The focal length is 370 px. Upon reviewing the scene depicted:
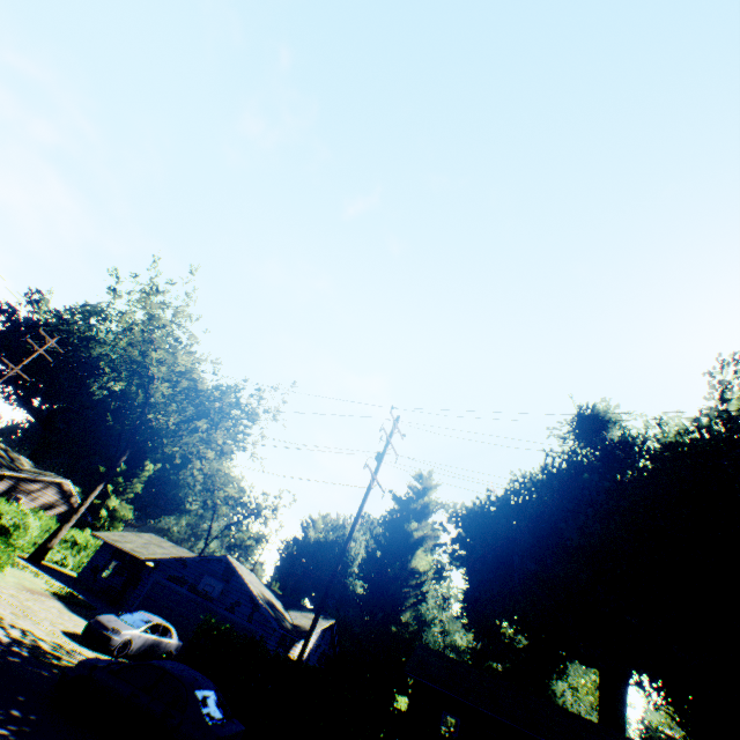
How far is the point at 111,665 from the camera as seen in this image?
9.67 meters

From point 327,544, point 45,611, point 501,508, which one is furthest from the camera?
point 327,544

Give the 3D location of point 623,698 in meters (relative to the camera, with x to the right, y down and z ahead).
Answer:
(18.43, 23.89, 26.88)

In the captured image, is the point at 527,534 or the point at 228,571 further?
the point at 527,534

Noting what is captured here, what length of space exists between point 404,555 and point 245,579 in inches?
860

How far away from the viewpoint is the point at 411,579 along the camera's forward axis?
3906cm

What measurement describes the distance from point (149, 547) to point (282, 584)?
116 ft

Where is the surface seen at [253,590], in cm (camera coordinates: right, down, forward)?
(-737, 1396, 2345)

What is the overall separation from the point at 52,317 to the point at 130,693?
76.3m

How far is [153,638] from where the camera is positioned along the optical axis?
17047 mm

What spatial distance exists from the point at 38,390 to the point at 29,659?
66.9 m

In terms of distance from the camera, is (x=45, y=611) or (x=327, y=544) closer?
(x=45, y=611)

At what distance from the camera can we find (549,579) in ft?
89.8

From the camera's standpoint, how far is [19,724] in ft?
25.0

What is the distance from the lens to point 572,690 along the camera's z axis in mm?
61688

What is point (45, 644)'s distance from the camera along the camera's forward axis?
1266cm

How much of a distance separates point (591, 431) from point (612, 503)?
44.7 feet

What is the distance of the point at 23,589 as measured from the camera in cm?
1930

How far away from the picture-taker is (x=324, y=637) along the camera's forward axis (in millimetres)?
30875

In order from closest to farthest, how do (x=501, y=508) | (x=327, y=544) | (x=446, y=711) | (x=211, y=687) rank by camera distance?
(x=211, y=687)
(x=446, y=711)
(x=501, y=508)
(x=327, y=544)

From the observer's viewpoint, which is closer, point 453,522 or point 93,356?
point 453,522

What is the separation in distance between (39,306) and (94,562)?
6060 centimetres

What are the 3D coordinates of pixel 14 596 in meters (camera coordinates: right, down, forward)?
(-16.40, 10.42, 17.06)
